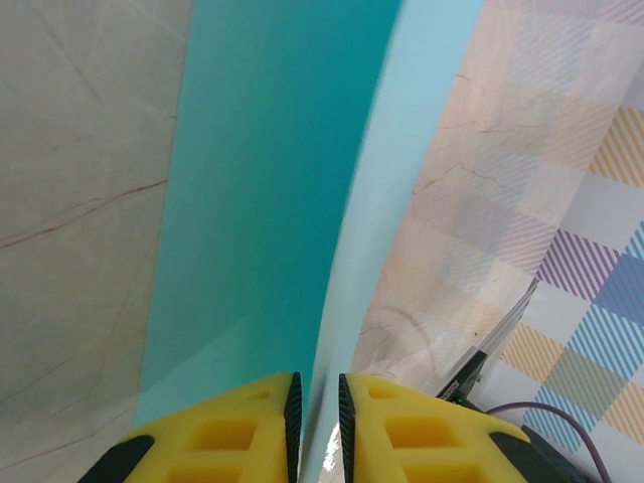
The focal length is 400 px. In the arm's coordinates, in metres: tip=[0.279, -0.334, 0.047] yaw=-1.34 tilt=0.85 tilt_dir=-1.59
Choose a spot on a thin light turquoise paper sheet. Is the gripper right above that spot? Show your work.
Thin light turquoise paper sheet: pixel (280, 75)
Where the gripper would land: (250, 337)
Error right in the image ≈ 0.016 m
Error up in the image ≈ 0.064 m
Image right, in the arm's axes = (cos(yaw), sin(yaw)) = (cos(-1.34), sin(-1.34)) = (0.229, -0.973)
Image up, in the arm's axes = (-sin(yaw), cos(yaw)) = (0.973, 0.229)
Move = error right × image right + error up × image up = 0.016 × (0.229, -0.973) + 0.064 × (0.973, 0.229) = (0.066, -0.001) m
New position = tip + move = (0.279, -0.334) + (0.066, -0.001) = (0.345, -0.335) m
Distance to move = √(0.066² + (-0.001)²) = 0.066 m
Lined up (within 0.02 m)? 0.066 ≥ 0.02, so no
